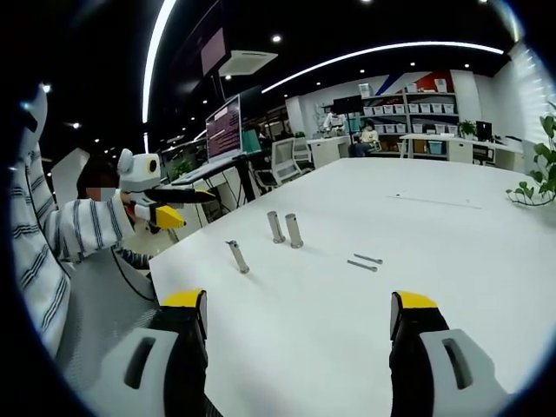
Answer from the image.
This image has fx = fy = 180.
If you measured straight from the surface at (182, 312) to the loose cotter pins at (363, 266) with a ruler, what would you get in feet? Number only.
0.8
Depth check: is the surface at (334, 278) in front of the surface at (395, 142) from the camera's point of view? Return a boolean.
true
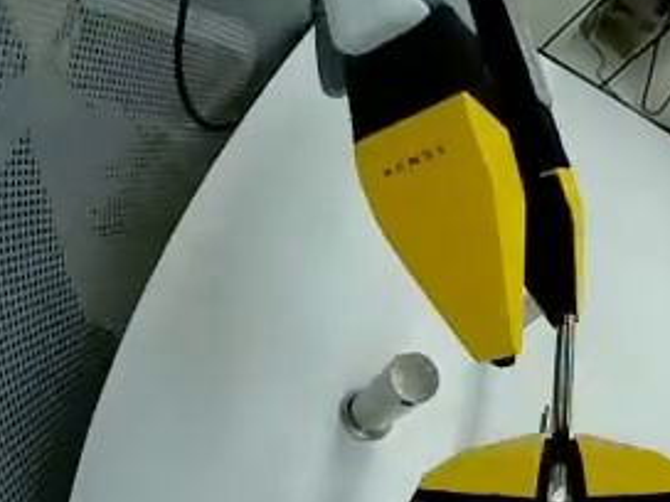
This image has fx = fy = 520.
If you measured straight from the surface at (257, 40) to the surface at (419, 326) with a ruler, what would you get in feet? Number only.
0.7
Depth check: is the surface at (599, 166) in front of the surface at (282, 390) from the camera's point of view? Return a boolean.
false
